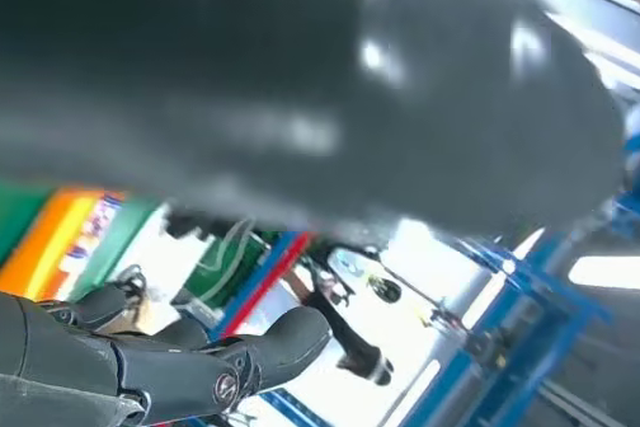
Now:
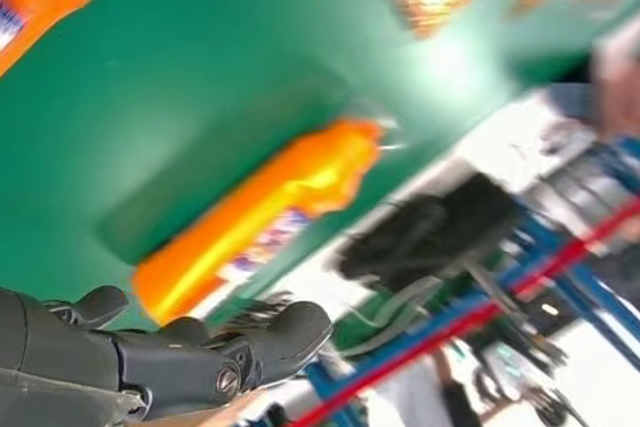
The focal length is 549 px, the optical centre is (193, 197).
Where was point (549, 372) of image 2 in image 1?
[377, 258]
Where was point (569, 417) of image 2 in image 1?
[402, 288]
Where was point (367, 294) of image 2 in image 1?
[205, 245]
